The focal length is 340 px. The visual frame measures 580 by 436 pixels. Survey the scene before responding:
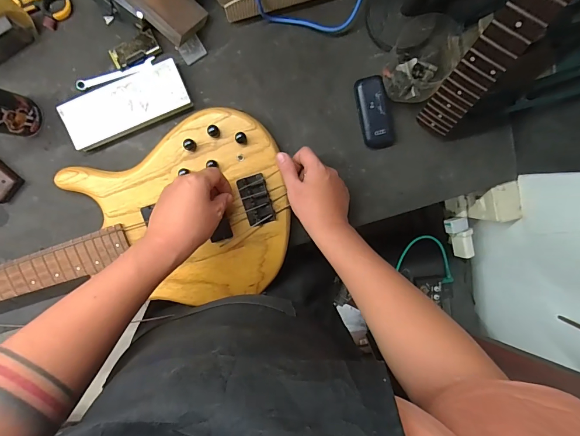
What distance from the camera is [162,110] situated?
1.789ft

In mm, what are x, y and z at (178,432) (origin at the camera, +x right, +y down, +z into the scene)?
(-72, 137, 211)

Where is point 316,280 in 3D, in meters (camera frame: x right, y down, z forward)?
(0.045, 0.112, 0.602)

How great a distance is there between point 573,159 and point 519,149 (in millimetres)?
93

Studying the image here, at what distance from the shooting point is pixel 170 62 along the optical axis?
0.537 meters

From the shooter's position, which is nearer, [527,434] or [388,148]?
[527,434]

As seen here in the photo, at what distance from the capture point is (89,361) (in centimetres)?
32.6

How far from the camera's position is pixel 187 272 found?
0.563 m

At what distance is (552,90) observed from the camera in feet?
1.613

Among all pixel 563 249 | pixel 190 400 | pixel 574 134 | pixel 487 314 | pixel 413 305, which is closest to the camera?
pixel 190 400

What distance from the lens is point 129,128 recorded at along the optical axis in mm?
545

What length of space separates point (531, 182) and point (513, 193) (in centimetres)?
3.5

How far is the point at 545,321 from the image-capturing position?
0.643 meters

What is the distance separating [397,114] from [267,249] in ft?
1.025

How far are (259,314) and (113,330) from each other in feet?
0.516

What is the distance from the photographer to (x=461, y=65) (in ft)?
1.529

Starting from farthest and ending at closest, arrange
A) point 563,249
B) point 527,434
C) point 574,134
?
point 563,249, point 574,134, point 527,434

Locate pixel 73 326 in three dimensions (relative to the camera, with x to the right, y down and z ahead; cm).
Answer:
(-21.1, 10.6, 32.0)

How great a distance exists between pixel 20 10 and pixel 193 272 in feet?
1.530

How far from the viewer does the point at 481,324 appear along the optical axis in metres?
0.868

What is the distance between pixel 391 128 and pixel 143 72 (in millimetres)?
412

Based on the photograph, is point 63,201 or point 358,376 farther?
point 63,201

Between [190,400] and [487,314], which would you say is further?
[487,314]
